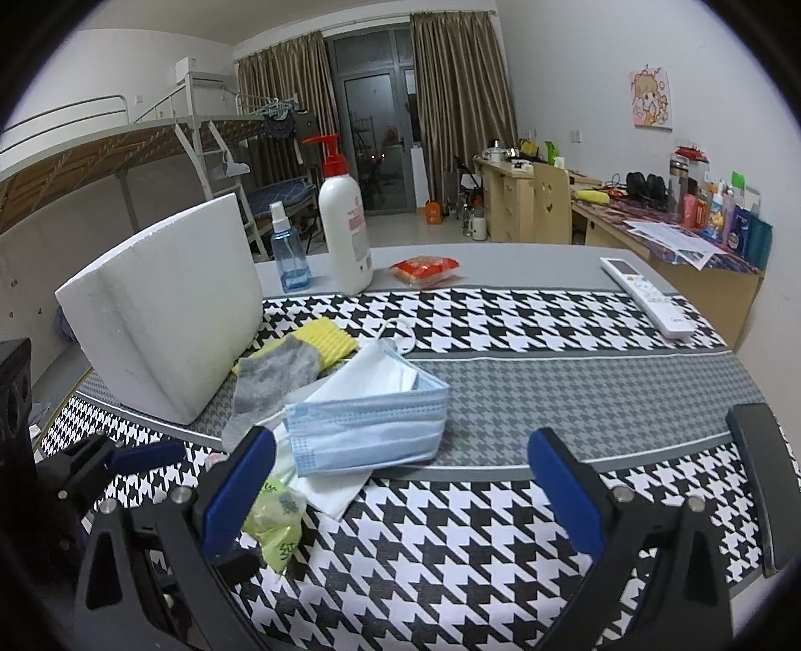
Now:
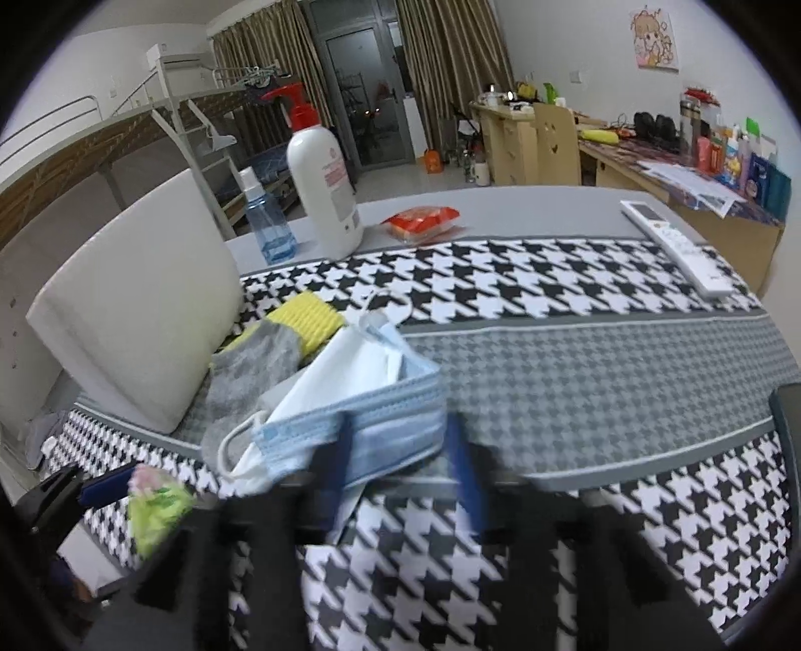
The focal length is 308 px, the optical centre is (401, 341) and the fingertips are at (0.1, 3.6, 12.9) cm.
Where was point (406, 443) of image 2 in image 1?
[411, 442]
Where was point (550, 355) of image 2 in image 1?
[527, 380]
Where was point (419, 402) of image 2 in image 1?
[427, 410]
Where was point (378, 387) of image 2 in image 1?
[397, 392]
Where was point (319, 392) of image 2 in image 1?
[343, 391]
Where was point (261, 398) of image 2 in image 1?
[286, 397]
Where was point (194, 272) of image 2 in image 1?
[227, 286]
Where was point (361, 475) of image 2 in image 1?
[371, 462]
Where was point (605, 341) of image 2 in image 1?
[573, 371]
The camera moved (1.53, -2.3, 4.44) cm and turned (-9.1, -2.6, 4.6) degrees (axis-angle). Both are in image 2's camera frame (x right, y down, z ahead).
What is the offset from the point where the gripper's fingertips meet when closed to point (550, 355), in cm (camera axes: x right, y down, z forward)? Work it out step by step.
Match in image 1: (527, 380)
Lens distortion: small
With the camera's turn undone = (527, 380) rotated by (9.1, 2.6, -4.6) degrees = (544, 320)
Parallax in y = 320 - 355 = -35 px
Pixels from centre = 320 - 341 = -21 px
Depth = (focal length * move down - pixels from centre * move ahead) / parallax = (308 * (-2.3) - (-21) * 4.44) / (-35) = (-708.4 - (-93.24)) / (-35) = -615.16 / (-35) = 17.6 cm
Right of the camera ≈ 9.3 cm
Down from the camera ≈ 0.9 cm
Offset = (right, down, depth) - fingertips = (9.3, 0.9, 17.6) - (0.1, 3.6, 12.9) = (9.2, -2.7, 4.7) cm
Between the fingers? no
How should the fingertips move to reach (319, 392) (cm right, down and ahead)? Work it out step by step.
Match in image 1: (343, 391)
Lens distortion: small
With the camera's turn undone = (343, 391) rotated by (9.1, 2.6, -4.6) degrees = (360, 345)
Parallax in y = 345 - 392 = -47 px
Pixels from centre = 345 - 341 = 4 px
Depth = (focal length * move down - pixels from centre * move ahead) / parallax = (308 * (-2.3) - 4 * 4.44) / (-47) = (-708.4 - 17.76) / (-47) = -726.16 / (-47) = 15.5 cm
Right of the camera ≈ -4.3 cm
Down from the camera ≈ 2.6 cm
Offset = (right, down, depth) - fingertips = (-4.3, 2.6, 15.5) - (0.1, 3.6, 12.9) = (-4.4, -1.0, 2.6) cm
Between the fingers? no
